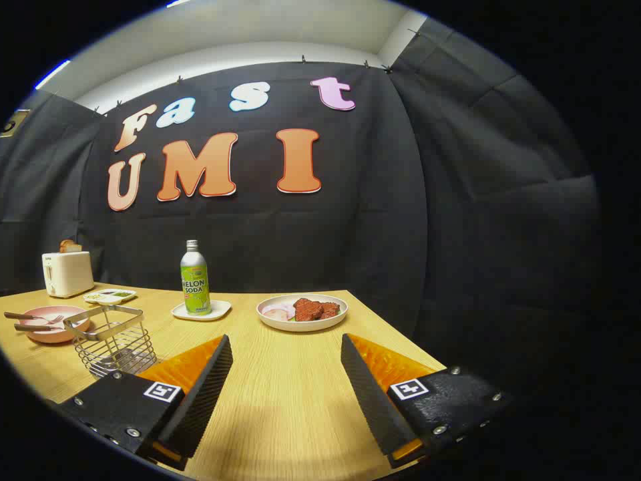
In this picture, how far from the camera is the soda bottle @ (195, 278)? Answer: about 40.4 cm
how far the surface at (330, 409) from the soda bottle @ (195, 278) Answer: about 39.5 cm
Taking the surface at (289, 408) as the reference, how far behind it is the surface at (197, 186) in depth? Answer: about 58.2 cm
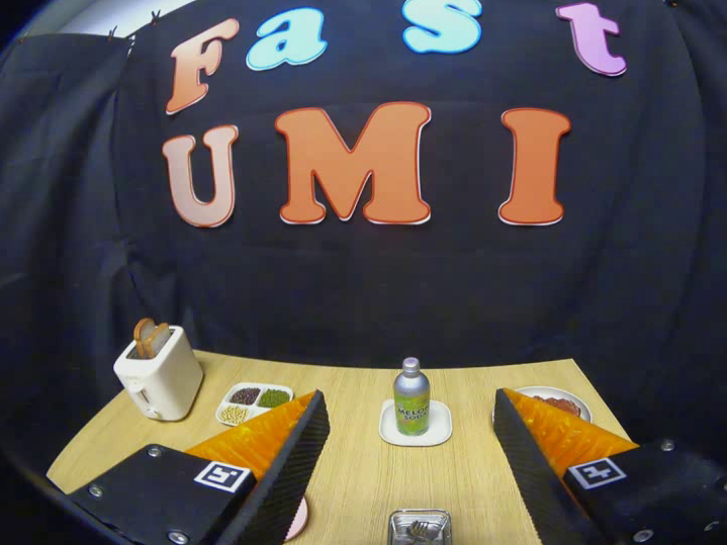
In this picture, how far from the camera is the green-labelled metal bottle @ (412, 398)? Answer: about 48.4 cm
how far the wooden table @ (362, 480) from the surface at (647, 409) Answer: about 92.7 cm
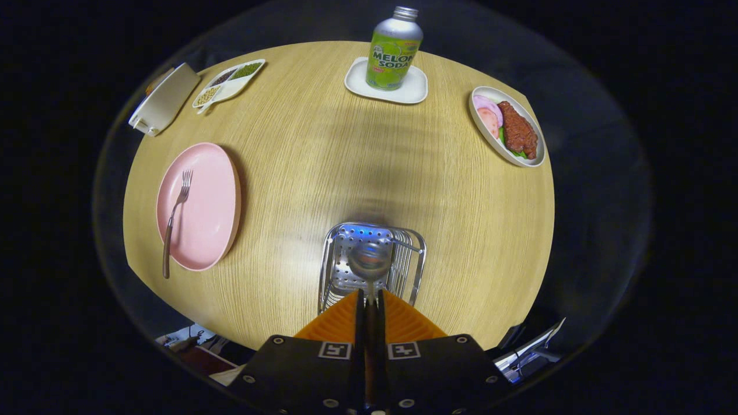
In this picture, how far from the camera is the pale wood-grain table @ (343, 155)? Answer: about 24.4 cm
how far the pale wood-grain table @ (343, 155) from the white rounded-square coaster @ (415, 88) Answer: about 19.2 cm
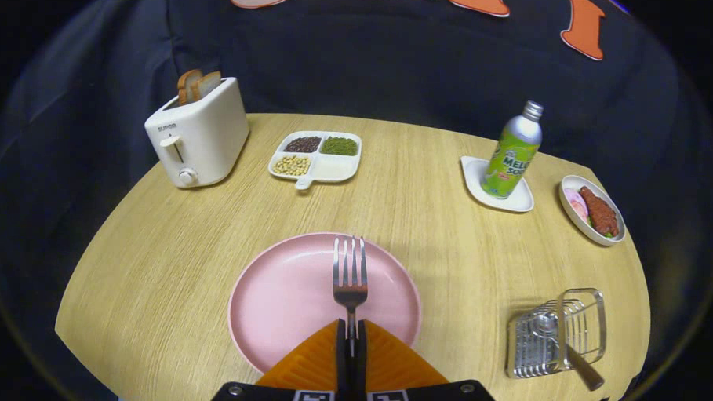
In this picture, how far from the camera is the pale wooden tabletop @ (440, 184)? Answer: about 43.0 cm
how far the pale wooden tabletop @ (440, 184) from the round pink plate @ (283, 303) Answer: about 32.9 cm
